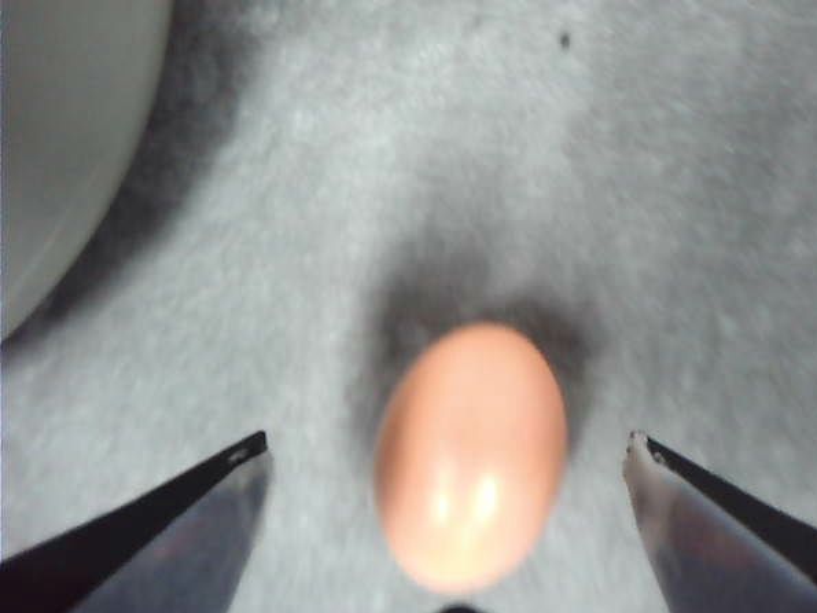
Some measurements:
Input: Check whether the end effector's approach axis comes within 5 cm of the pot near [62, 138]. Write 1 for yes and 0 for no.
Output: 0
